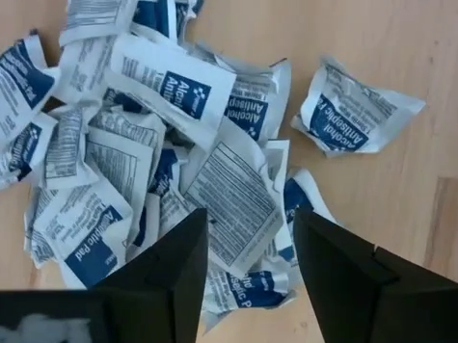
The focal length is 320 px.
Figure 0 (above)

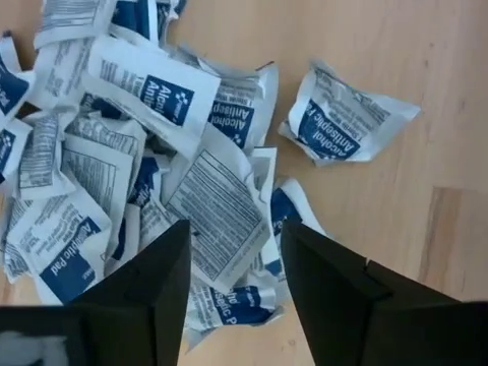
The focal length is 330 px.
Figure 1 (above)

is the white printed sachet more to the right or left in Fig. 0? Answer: right
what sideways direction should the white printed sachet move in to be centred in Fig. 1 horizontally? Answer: left
